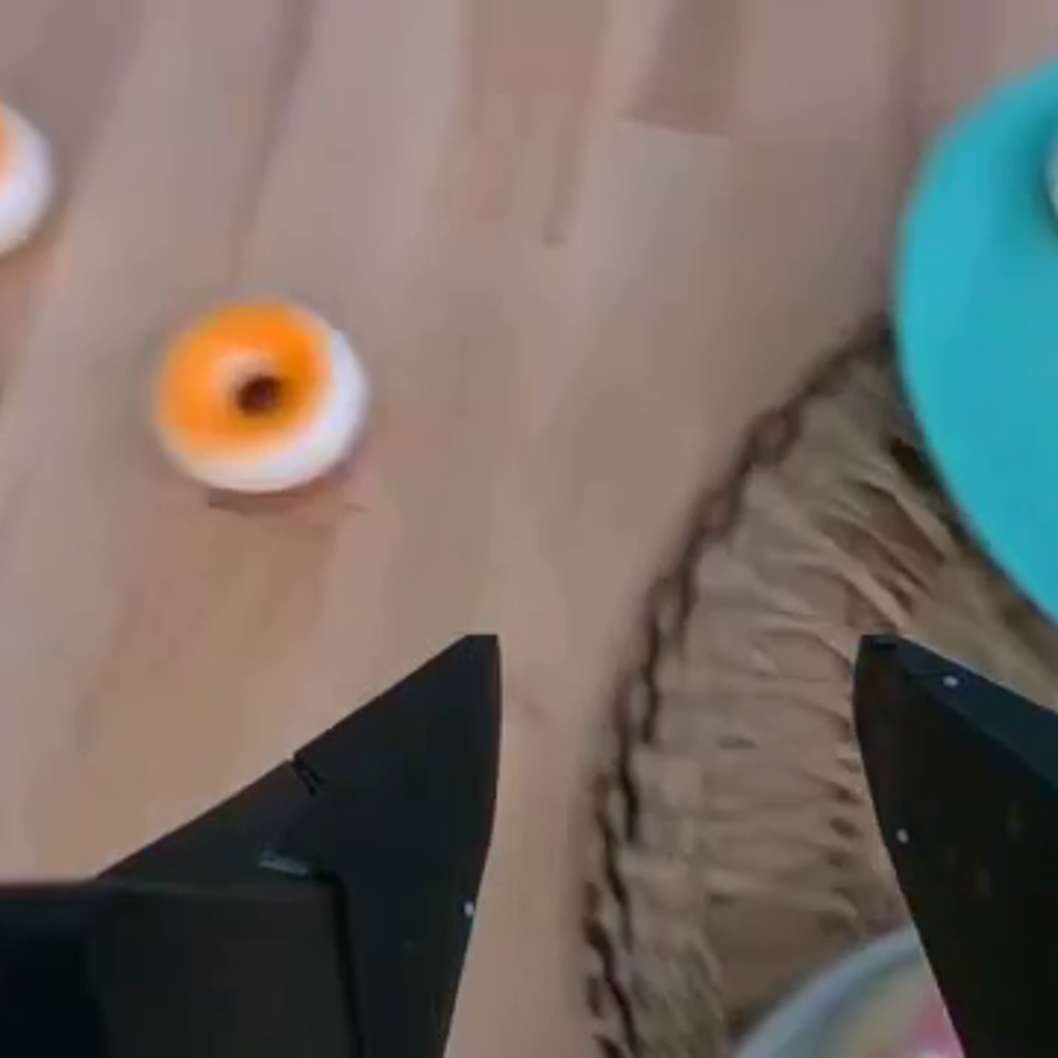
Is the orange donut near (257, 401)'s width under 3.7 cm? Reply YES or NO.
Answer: NO.
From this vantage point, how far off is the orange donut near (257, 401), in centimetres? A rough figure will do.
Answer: Looks like 23 cm.
